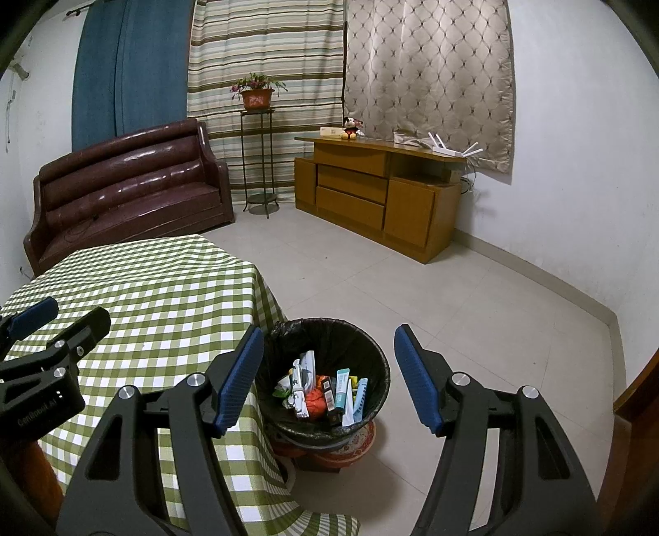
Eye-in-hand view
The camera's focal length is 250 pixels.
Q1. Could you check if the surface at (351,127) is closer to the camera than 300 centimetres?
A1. Yep.

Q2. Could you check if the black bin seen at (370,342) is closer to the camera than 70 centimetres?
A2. Yep.

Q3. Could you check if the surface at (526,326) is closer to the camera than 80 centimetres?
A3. Nope.

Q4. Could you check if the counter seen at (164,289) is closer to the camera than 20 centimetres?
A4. Nope.

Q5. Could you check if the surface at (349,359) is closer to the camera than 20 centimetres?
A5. Nope.

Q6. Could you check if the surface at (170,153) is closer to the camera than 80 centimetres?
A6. Nope.

